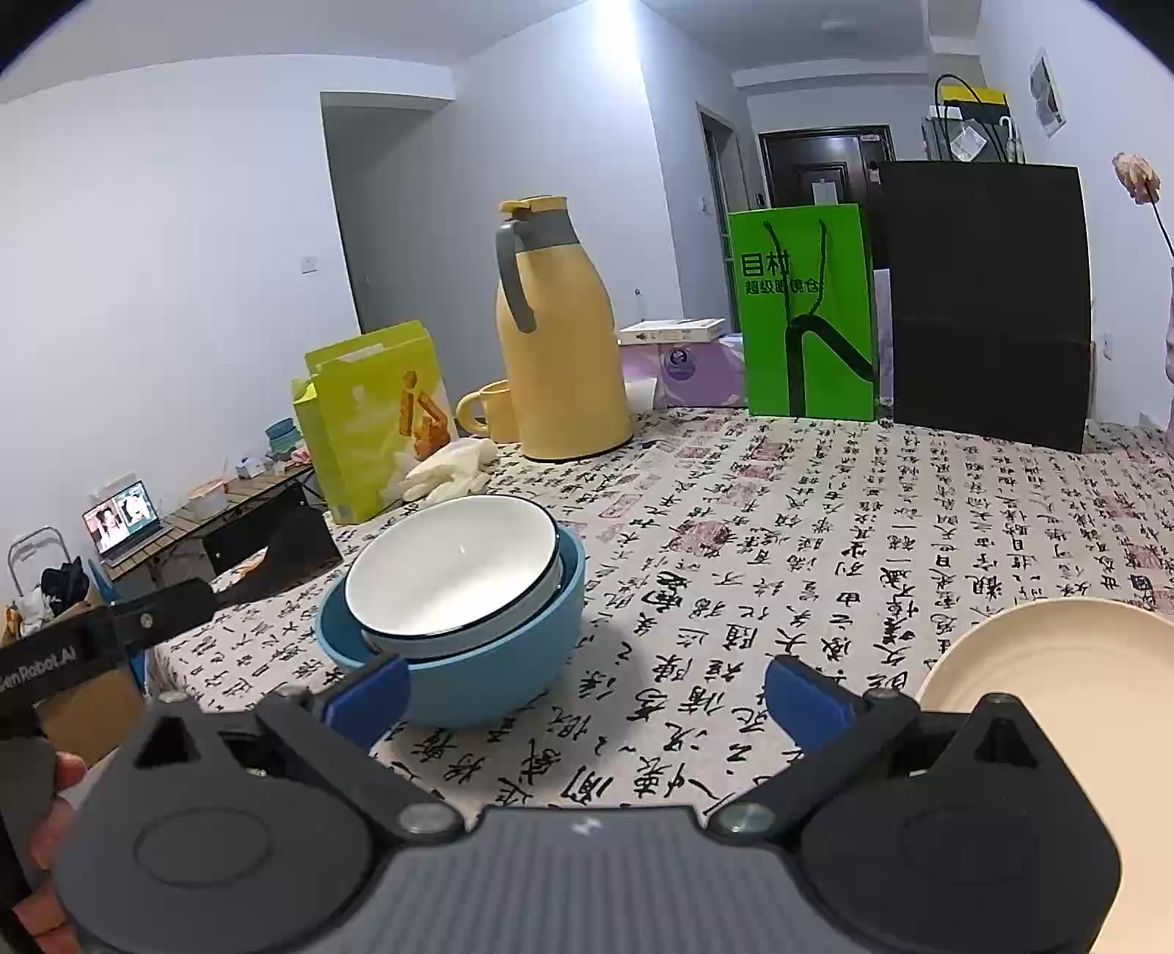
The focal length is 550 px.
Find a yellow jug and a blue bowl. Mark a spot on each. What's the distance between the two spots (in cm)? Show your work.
Yellow jug: pixel (556, 329), depth ≈ 59.5 cm
Blue bowl: pixel (475, 687), depth ≈ 24.0 cm
Gap across the image ≈ 30.0 cm
Depth gap = 59.5 - 24.0 = 35.5 cm
Total distance = √(gap across the image² + depth gap²) = √(30.0² + 35.5²) = 46.5 cm
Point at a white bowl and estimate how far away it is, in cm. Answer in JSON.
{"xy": [458, 561], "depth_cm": 31.7}
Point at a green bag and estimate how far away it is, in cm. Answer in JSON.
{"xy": [800, 263], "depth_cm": 59.0}
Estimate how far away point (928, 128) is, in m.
1.98
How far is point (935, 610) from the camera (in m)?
0.30
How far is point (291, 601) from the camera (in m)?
0.45
